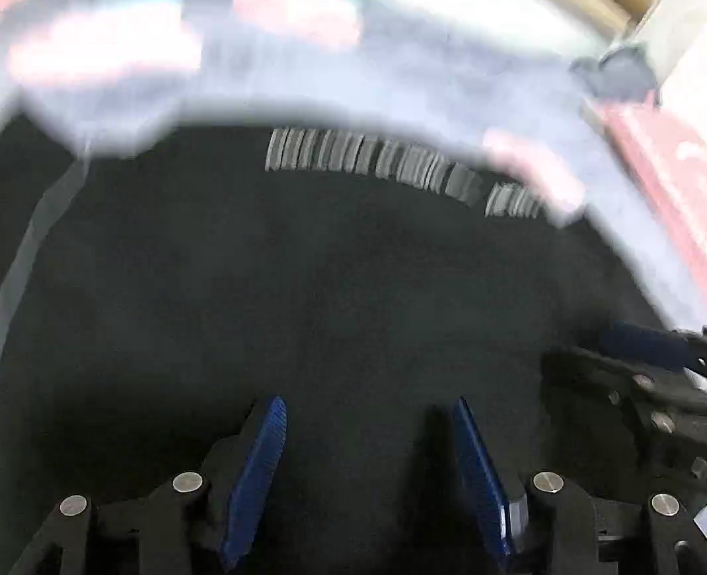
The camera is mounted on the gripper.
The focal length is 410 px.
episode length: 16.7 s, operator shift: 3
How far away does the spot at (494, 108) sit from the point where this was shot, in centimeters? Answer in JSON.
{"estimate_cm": 58.0}
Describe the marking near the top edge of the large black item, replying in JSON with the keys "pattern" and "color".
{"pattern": "a curved row of short stripes, like a barcode", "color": "light grey or white"}
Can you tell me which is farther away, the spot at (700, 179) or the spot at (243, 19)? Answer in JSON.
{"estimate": "spot at (700, 179)"}
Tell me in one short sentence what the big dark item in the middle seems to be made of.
It seems to be made of soft fabric.
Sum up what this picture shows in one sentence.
A robot gripper's open fingers are over a black piece of cloth, which lies on a blurry pale blue-grey surface with pink patches.
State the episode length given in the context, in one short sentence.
The episode length is 16.7 seconds.
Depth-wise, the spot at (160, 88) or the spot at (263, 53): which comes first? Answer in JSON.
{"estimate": "spot at (160, 88)"}
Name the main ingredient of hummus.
Chickpeas
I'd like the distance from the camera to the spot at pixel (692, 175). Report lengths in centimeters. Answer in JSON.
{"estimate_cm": 58.9}
